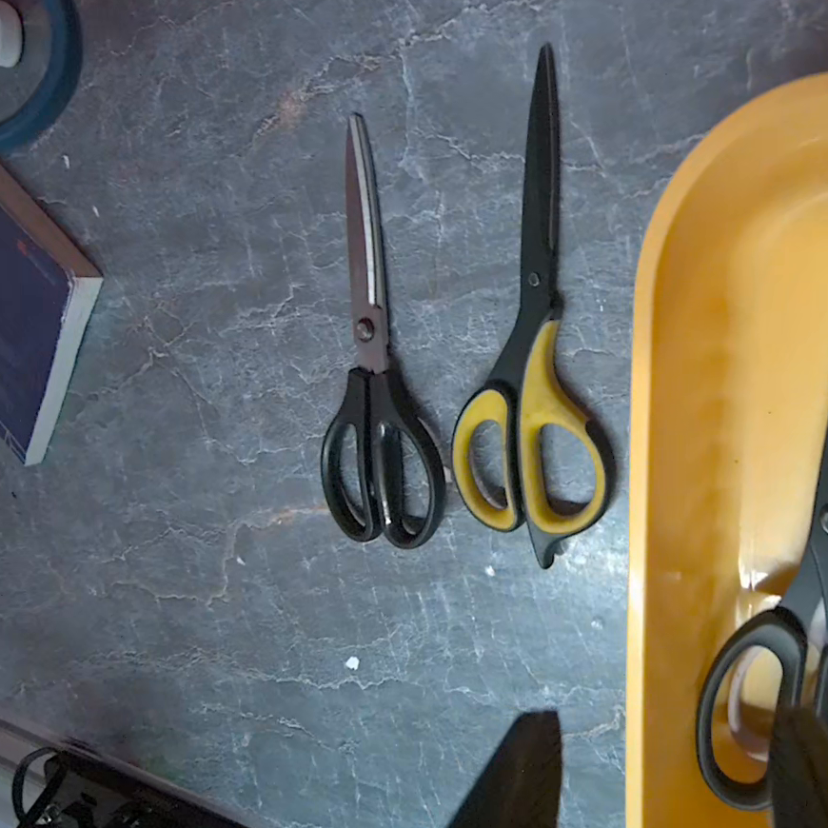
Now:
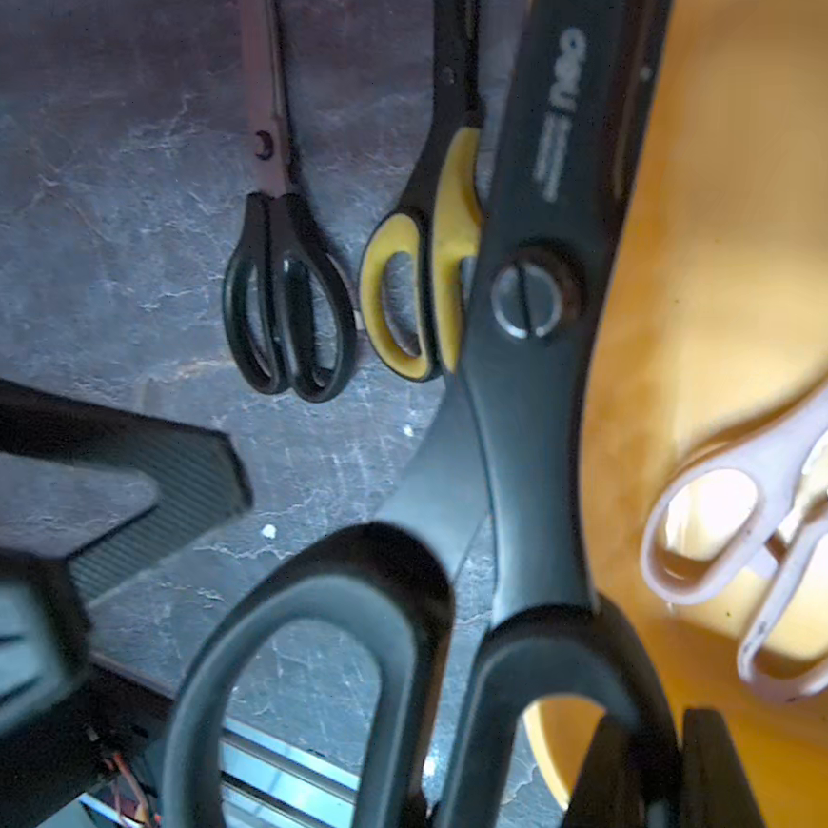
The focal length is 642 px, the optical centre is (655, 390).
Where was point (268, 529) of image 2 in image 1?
[352, 661]
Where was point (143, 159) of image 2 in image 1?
[249, 336]
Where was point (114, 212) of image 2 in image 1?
[218, 380]
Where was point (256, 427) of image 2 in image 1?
[344, 568]
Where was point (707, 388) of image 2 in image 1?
[764, 534]
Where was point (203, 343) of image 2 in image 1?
[296, 493]
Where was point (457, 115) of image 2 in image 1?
[543, 310]
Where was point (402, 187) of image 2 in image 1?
[489, 364]
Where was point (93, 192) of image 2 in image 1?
[200, 363]
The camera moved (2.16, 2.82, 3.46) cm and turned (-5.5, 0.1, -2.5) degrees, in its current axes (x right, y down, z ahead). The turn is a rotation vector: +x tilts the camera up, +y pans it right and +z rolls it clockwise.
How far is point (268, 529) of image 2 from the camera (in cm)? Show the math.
Same point in image 1: (352, 661)
Lens distortion: small, but non-square pixels can throw off triangulation
Depth by eye ~ 29.5 cm
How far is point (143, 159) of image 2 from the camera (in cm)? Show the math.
Same point in image 1: (249, 336)
Lens distortion: small, but non-square pixels can throw off triangulation
Depth by eye ~ 26.8 cm
